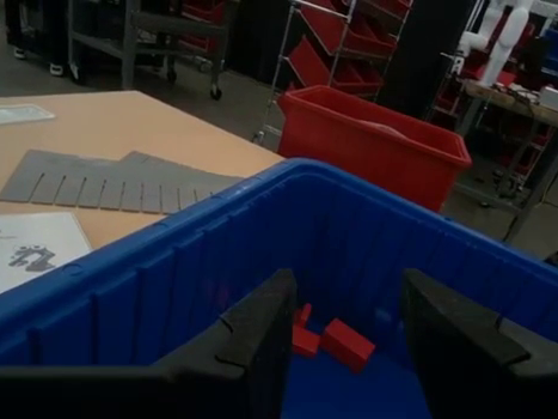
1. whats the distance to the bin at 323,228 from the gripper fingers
34.8 centimeters
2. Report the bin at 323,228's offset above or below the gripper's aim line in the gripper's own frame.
11.1 centimeters down
